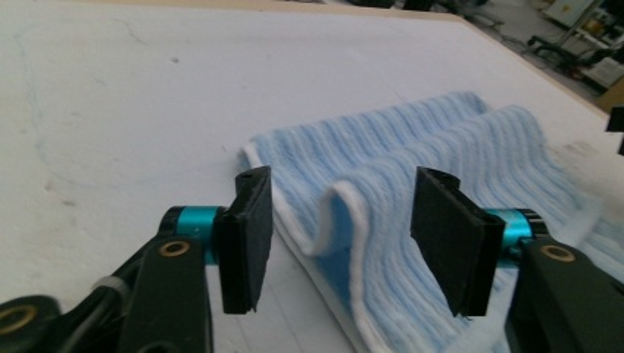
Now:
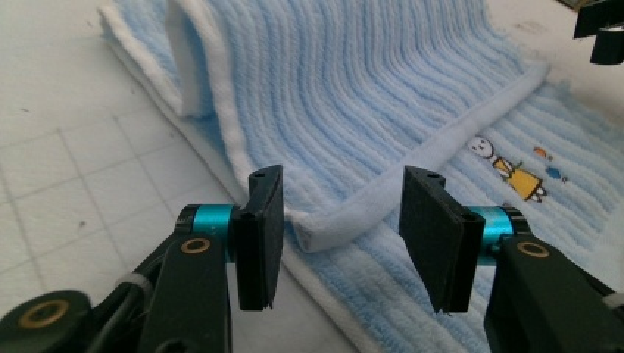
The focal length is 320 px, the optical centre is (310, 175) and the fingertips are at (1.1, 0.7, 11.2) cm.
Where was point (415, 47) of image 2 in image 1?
[485, 182]
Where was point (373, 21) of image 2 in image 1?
[456, 166]
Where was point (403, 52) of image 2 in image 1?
[476, 188]
